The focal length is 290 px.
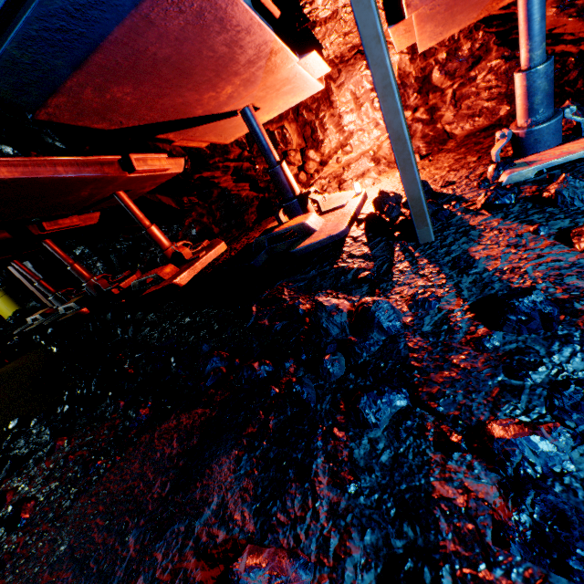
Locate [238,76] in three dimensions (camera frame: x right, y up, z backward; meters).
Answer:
(-0.48, 1.93, -2.61)

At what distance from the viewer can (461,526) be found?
35.2 inches

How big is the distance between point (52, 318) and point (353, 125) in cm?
743

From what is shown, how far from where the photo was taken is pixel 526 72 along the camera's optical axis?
8.04 ft

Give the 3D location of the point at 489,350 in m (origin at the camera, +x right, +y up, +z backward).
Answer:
(0.88, -0.26, -1.30)

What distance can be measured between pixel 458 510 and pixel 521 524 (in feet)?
0.53

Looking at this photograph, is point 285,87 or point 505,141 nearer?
point 505,141

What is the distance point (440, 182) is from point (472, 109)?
2.42 m

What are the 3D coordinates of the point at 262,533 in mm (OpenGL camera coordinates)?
(-114, -928, -1123)

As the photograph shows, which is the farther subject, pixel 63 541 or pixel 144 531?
pixel 63 541

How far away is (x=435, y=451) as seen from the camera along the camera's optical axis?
43.5 inches

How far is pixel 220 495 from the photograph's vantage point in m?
1.32

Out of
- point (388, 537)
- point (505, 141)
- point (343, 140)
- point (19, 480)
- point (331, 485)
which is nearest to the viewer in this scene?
point (388, 537)

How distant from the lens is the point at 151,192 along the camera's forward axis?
6750 mm

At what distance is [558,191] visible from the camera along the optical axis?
1881mm

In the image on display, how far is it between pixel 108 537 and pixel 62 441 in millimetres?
1428

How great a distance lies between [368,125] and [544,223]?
12.9ft

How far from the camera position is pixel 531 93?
2.52m

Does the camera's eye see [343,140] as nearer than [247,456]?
No

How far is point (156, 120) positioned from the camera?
2846 mm

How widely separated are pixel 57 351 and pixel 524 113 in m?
7.47

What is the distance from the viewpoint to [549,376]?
3.69ft

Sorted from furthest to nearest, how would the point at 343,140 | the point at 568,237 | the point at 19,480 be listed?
the point at 343,140, the point at 19,480, the point at 568,237
